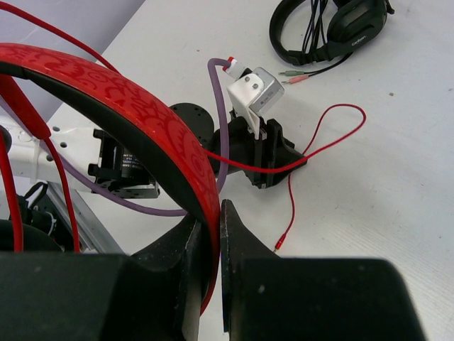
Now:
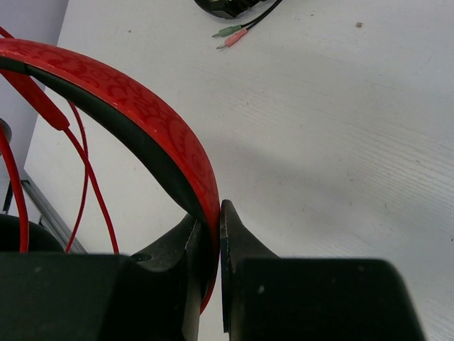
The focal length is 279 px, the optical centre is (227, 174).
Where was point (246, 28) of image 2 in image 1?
[308, 75]
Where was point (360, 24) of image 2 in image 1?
[392, 94]
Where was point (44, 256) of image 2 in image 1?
on the gripper
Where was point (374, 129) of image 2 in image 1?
[395, 160]
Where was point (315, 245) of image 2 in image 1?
[341, 233]
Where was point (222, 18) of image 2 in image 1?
[290, 63]
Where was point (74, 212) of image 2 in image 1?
hidden
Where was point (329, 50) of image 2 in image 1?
[369, 104]
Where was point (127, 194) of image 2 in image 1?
hidden
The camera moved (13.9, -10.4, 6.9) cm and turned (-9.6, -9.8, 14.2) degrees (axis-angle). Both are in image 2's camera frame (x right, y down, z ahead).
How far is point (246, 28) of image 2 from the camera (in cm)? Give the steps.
In image 1: (308, 75)
Lens distortion: small
With the camera's turn undone = (308, 75) rotated by (9.6, 9.8, -14.2) degrees = (334, -16)
Shift in x = 334 - 246 = 88 px
Pixels from centre = 334 - 227 = 107 px
Depth = (focal length * move right - pixels from centre * move ahead) / shift = (279 * 13.9 - 107 * 6.9) / 88 = (3878.1 - 738.3) / 88 = 3139.8 / 88 = 35.7 cm
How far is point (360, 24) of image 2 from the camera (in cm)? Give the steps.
In image 1: (392, 94)
Lens distortion: small
With the camera's turn undone = (392, 94) rotated by (9.6, 9.8, -14.2) degrees = (444, -28)
Shift in x = 444 - 360 = 84 px
Pixels from centre = 444 - 227 = 217 px
Depth = (focal length * move right - pixels from centre * move ahead) / shift = (279 * 13.9 - 217 * 6.9) / 84 = (3878.1 - 1497.3) / 84 = 2380.8 / 84 = 28.3 cm
